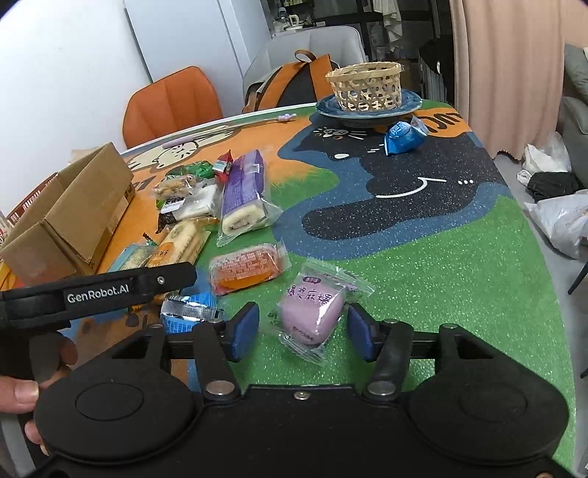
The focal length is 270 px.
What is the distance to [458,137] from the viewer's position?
11.96 inches

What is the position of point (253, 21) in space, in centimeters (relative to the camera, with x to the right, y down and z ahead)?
(-23.2, -105.9, 98.4)

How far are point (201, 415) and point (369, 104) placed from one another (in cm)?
38.8

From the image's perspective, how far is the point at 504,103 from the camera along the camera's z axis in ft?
3.70

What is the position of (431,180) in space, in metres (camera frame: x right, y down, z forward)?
(0.131, -0.063, 0.250)

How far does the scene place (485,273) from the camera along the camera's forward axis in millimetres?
164

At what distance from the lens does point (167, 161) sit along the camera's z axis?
0.47 m

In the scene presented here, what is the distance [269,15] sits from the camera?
126.0 cm

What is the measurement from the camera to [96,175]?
288 mm

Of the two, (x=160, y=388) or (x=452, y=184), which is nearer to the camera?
(x=160, y=388)

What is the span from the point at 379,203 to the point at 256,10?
4.627 ft

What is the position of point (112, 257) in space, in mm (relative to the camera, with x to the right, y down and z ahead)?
(-235, 18, 283)

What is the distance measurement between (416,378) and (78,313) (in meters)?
0.18

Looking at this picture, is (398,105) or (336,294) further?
(398,105)

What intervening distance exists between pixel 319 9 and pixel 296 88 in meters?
2.69

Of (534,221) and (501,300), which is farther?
(534,221)

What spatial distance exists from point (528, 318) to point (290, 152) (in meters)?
0.33

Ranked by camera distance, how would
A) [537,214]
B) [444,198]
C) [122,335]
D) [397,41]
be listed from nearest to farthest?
[122,335] < [444,198] < [537,214] < [397,41]

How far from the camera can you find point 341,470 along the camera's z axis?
0.03 metres

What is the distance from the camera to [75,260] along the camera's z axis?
231 mm

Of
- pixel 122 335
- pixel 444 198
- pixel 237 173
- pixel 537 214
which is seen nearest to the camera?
pixel 122 335

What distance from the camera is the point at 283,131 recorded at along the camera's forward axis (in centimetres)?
42.2

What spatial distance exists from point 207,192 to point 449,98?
1.70 m
